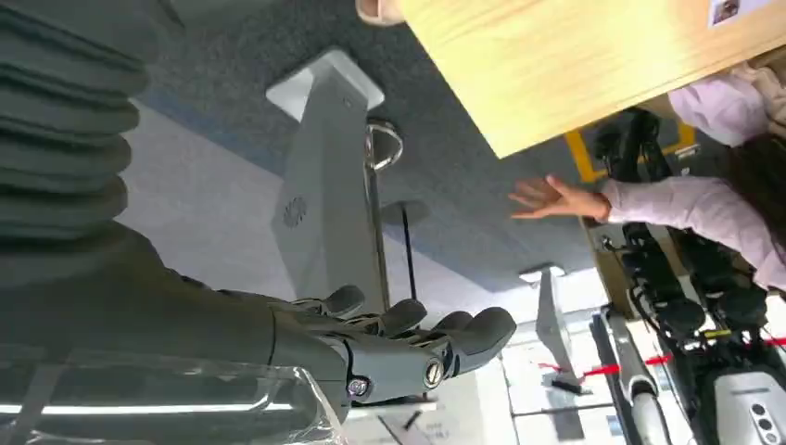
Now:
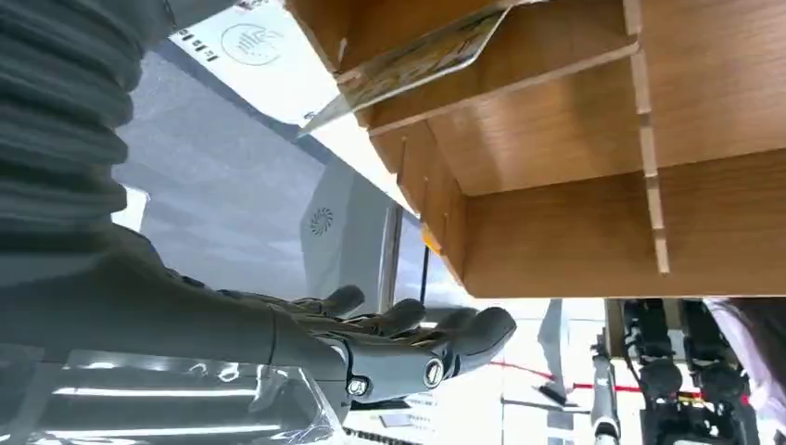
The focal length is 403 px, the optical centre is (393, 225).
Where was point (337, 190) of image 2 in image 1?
[307, 176]
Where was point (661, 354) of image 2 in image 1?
[673, 297]
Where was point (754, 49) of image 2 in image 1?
out of view
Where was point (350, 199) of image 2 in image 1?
[323, 183]
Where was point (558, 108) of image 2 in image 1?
out of view
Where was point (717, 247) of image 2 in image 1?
out of view
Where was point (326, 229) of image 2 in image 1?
[299, 222]
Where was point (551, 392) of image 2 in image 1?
[563, 384]
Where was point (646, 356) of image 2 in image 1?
[659, 303]
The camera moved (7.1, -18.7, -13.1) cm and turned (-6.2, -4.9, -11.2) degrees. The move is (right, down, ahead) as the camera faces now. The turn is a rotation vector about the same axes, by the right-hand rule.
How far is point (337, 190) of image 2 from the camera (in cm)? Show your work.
In image 1: (307, 176)
Lens distortion: small
With the camera's turn undone = (307, 176) rotated by (6.2, 4.9, 11.2) degrees = (356, 120)
Shift in y = 120 - 190 = -70 px
Pixels from centre = 120 - 225 = -105 px
Depth = (focal length × move down - pixels from centre × move ahead) / shift = (403 × (-18.7) - (-105) × (-13.1)) / (-70) = (-7536.1 - 1375.5) / (-70) = -8911.6 / (-70) = 127.3 cm
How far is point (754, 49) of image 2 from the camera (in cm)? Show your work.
In image 1: out of view, so can't triangulate
Depth ≈ 14.4 cm
